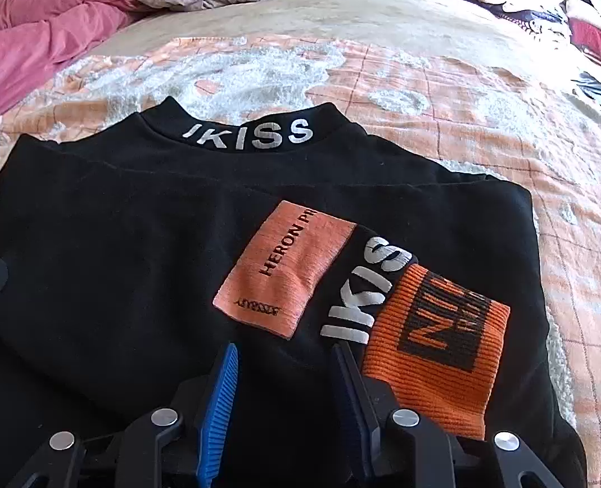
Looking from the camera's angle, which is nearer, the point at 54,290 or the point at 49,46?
the point at 54,290

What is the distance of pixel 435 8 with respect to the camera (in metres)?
0.87

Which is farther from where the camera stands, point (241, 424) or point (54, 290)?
point (54, 290)

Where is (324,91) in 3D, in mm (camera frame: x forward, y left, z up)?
(318, -25, 150)

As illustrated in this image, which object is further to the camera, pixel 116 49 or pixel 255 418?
pixel 116 49

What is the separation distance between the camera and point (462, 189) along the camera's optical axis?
190mm

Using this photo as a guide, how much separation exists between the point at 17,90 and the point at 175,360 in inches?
27.50

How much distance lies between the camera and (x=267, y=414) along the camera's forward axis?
0.348 ft

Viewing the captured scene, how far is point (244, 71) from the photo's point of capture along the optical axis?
357 mm

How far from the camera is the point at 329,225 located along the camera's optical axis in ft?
0.55

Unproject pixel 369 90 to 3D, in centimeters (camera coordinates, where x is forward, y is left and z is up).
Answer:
(32.7, -7.2, 15.9)

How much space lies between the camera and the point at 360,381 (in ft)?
0.30

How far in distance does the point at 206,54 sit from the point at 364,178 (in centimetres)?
34.5

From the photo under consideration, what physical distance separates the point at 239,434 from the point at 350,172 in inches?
6.36

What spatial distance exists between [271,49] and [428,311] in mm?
421

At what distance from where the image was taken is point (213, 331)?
0.13 metres

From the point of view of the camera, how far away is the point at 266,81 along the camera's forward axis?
0.34 m

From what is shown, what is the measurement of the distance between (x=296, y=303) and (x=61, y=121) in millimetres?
351

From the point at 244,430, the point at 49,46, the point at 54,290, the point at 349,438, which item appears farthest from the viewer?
the point at 49,46

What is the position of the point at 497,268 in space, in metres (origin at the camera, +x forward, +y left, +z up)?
(0.148, -0.096, -0.010)

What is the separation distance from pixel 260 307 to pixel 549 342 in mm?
145

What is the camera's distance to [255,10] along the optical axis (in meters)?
0.71

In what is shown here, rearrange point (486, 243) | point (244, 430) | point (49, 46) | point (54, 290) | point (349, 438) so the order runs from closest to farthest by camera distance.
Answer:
point (349, 438) → point (244, 430) → point (54, 290) → point (486, 243) → point (49, 46)
